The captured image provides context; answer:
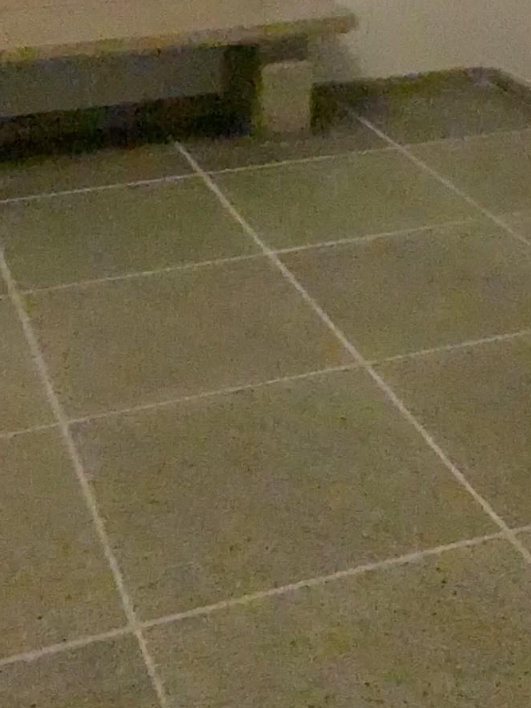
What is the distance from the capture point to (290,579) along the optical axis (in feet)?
7.45

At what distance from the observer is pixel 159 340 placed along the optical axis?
308 centimetres

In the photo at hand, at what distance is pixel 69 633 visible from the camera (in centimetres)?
216

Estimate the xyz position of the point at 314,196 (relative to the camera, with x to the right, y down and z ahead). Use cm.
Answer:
(15, -49, 391)

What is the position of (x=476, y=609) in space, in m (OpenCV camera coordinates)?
(0.36, 0.43, 2.18)

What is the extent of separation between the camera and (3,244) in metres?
3.63

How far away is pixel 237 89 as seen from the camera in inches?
174

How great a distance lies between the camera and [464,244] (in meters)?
3.55

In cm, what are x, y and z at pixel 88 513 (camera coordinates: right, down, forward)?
(-33, 30, 246)

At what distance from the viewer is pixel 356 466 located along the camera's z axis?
102 inches

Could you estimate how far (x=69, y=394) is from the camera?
286 cm

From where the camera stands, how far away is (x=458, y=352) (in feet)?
9.80
